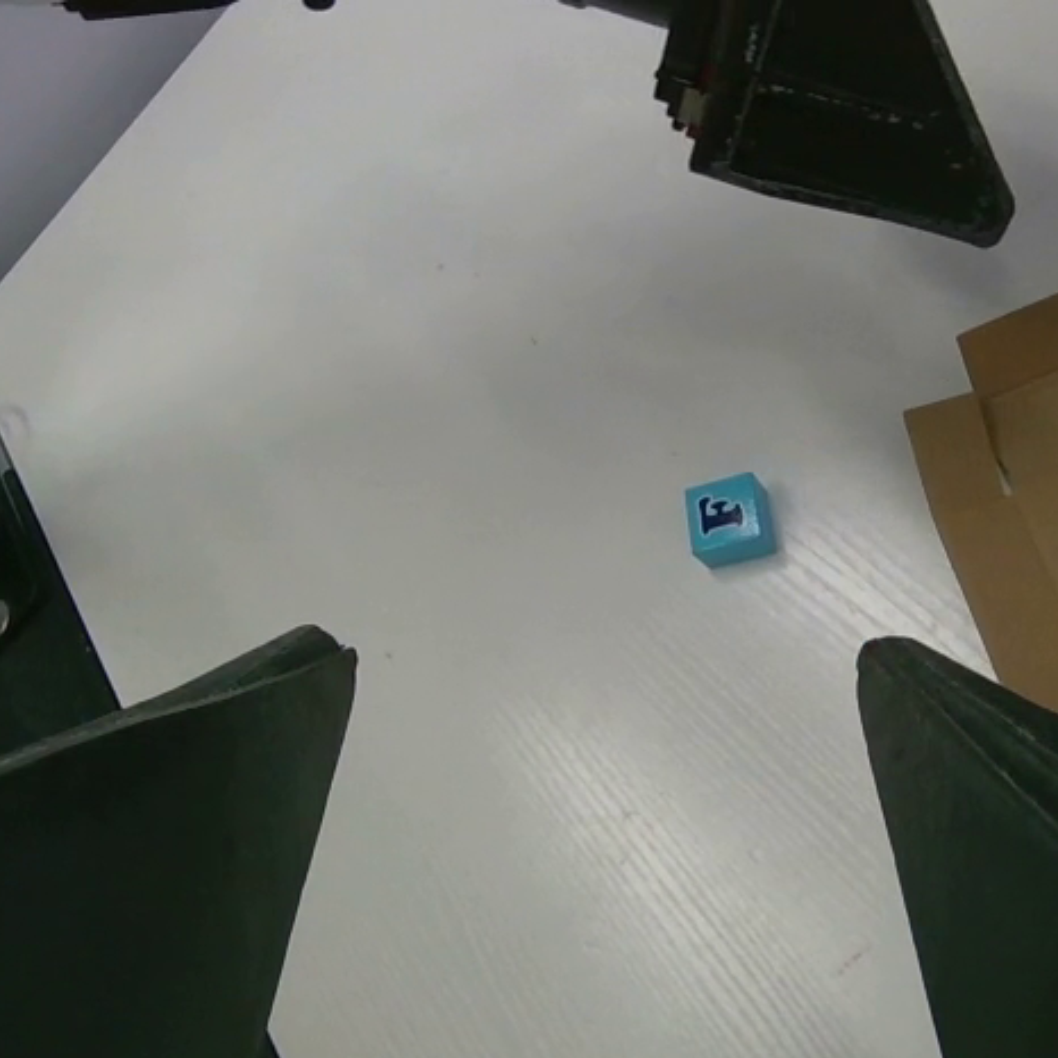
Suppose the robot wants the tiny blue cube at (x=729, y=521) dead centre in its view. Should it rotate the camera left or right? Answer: right
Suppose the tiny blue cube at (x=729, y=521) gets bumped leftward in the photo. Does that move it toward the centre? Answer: yes
